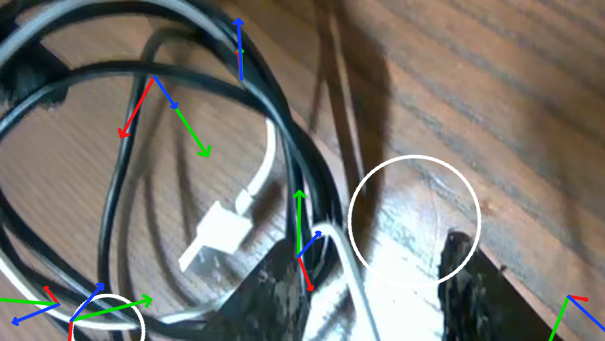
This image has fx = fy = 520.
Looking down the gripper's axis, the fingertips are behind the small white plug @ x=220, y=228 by 8 cm.
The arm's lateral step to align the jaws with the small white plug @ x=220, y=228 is 5 cm to the left.
